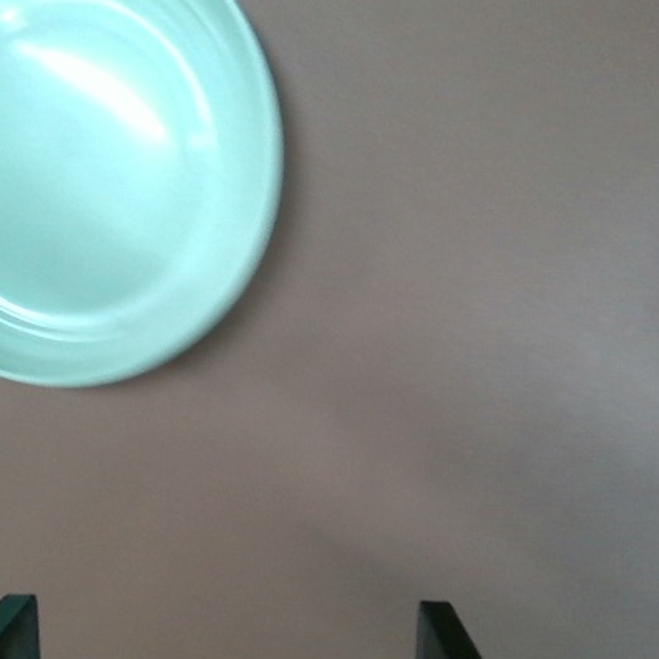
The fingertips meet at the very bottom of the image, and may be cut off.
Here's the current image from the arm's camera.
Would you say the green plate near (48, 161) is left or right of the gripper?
Easy: left.
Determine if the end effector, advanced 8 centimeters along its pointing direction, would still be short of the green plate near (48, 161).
Yep.
